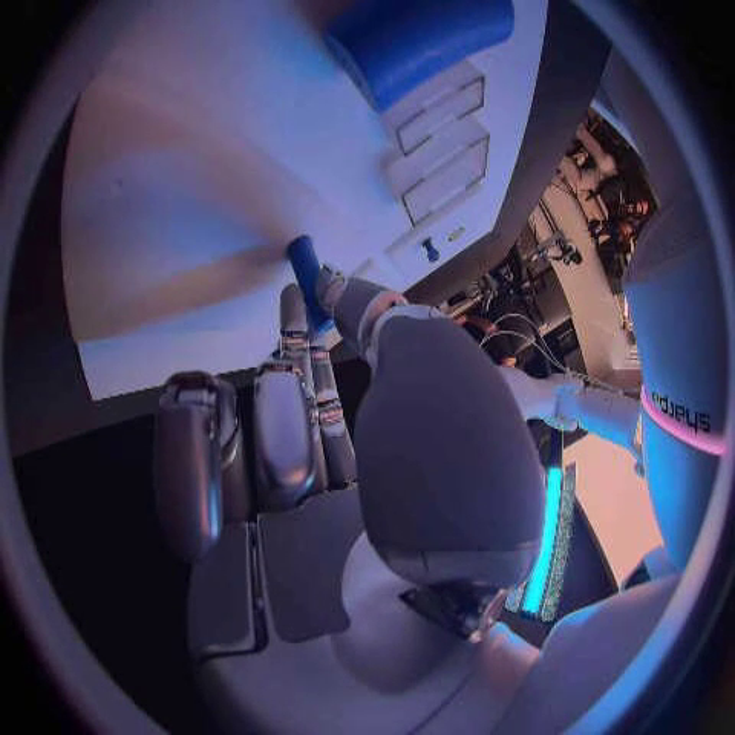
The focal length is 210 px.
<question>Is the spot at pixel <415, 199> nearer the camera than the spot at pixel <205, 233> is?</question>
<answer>No</answer>
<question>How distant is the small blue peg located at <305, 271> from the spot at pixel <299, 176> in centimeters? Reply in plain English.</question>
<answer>The Euclidean distance from the spot at pixel <299, 176> to the small blue peg located at <305, 271> measures 4.3 cm.</answer>
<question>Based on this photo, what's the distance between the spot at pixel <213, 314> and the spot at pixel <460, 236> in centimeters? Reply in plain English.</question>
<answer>Taking depth into account, the spot at pixel <213, 314> and the spot at pixel <460, 236> are 28.5 cm apart.</answer>
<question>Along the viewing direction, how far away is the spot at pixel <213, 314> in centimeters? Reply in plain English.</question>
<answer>The spot at pixel <213, 314> appears at a camera distance of 13.4 cm.</answer>
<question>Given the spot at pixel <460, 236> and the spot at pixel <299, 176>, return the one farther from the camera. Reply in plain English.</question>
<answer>Between the spot at pixel <460, 236> and the spot at pixel <299, 176>, the object deeper in the scene is the spot at pixel <460, 236>.</answer>
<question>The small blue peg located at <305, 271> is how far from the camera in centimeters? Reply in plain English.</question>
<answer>The small blue peg located at <305, 271> has a depth from the camera of 11.1 cm.</answer>
